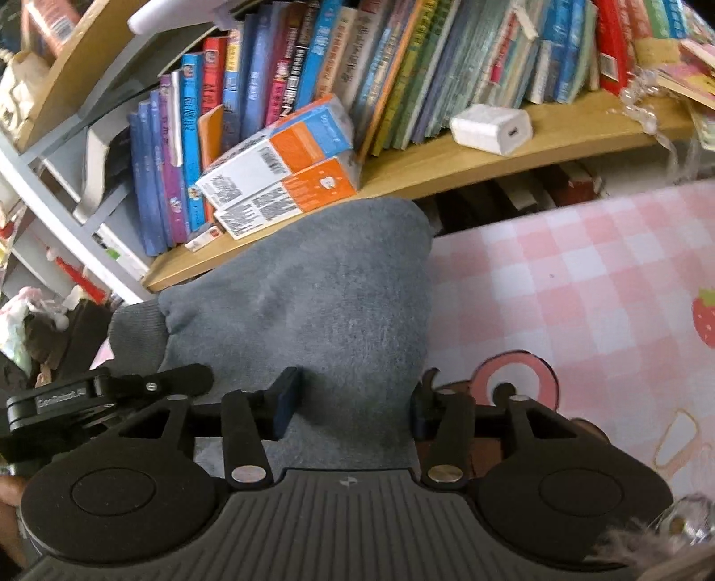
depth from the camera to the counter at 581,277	7 inches
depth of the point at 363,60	9 inches
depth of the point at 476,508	2 inches
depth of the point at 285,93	10 inches
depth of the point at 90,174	12 inches
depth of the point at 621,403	5 inches
